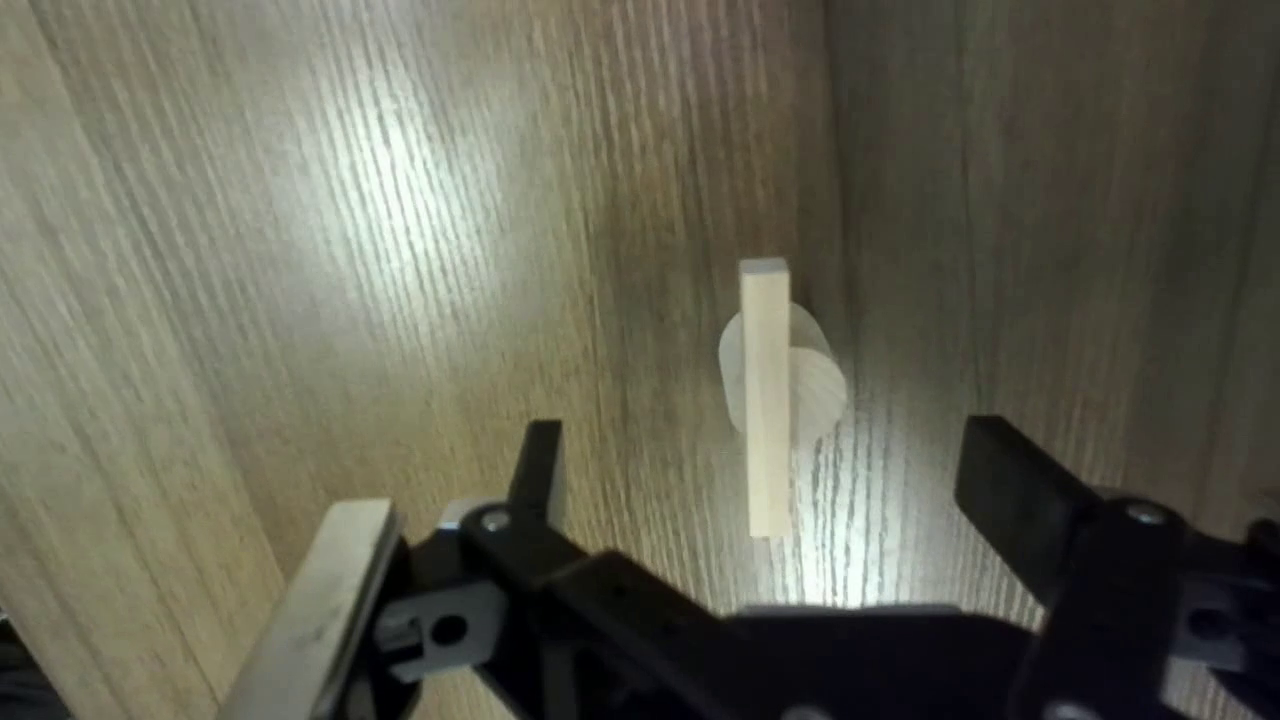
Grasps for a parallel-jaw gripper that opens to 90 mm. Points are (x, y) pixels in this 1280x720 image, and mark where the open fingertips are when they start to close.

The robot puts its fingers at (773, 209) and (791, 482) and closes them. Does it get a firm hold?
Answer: Yes

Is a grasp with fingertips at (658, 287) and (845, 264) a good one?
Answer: Yes

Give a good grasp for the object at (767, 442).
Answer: [[691, 365], [874, 354]]

